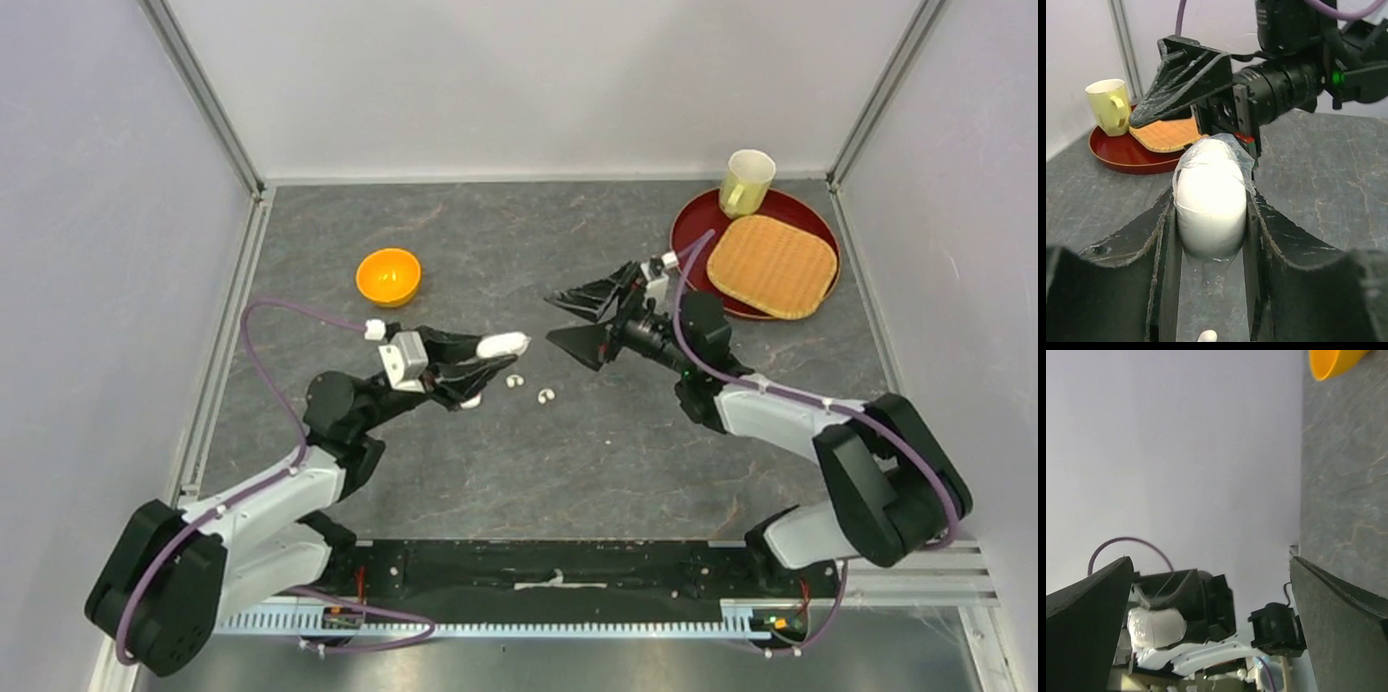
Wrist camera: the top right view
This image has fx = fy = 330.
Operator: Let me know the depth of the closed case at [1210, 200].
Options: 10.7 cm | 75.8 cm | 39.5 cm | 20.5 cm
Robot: 10.7 cm
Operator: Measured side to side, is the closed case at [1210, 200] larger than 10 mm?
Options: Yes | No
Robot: Yes
